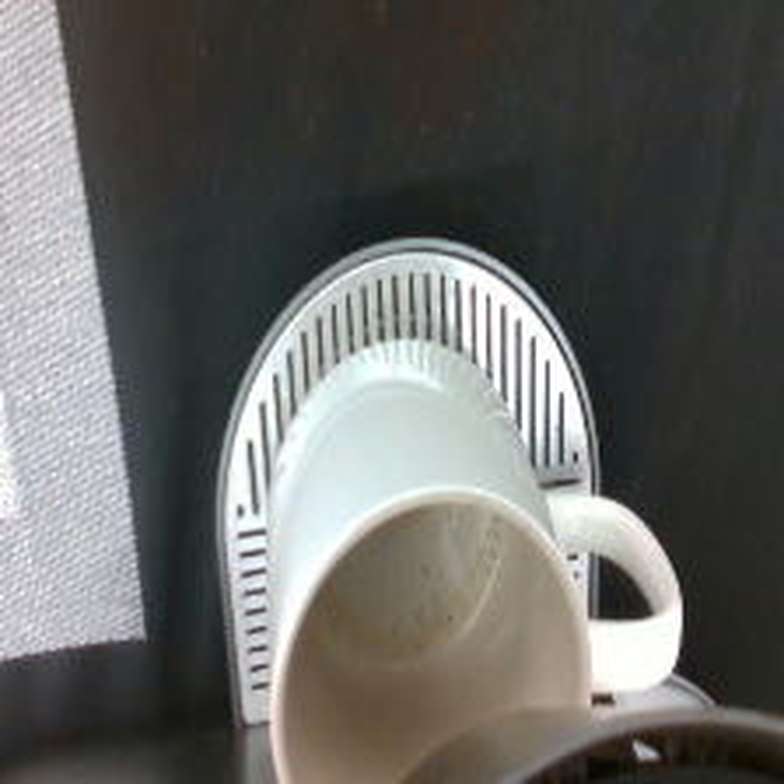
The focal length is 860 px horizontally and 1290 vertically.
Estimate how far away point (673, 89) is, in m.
0.33
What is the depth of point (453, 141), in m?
0.33
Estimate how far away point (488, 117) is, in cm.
32.7
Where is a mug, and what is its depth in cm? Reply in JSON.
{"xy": [421, 593], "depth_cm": 33.3}
